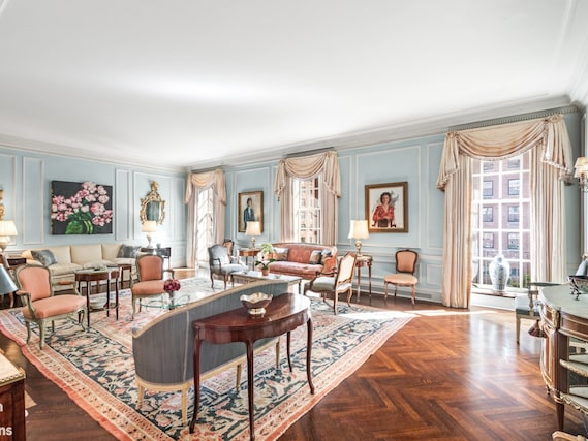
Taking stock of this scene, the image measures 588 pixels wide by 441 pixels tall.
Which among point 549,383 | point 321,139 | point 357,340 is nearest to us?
point 549,383

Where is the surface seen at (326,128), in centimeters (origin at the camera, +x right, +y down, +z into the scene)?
(55, -159, 557)

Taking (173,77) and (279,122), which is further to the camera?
(279,122)

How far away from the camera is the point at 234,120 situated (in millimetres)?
5074

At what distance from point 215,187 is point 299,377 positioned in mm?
6383

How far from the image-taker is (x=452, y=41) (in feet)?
9.37

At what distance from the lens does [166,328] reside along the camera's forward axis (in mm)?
1927

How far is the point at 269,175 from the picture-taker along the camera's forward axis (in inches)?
290

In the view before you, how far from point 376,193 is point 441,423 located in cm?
414

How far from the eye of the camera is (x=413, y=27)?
2.65m

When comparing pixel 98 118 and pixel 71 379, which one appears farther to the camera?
pixel 98 118

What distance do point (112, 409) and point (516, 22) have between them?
4217mm

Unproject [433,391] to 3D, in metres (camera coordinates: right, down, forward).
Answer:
(1.06, 1.30, 2.44)

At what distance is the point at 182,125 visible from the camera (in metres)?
5.37

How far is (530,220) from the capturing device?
4.36 metres

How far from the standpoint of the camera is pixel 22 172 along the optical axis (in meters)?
6.20

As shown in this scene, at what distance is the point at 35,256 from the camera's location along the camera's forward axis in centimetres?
592

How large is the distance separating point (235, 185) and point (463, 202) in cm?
517

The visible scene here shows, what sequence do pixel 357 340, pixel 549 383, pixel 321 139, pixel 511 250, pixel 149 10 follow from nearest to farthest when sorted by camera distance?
pixel 549 383, pixel 149 10, pixel 357 340, pixel 511 250, pixel 321 139

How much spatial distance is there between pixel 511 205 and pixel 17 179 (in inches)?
343

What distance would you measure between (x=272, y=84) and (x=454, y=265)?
3653 mm

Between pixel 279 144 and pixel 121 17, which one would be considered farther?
pixel 279 144

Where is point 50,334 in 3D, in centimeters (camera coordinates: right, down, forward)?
(-275, 128, 365)
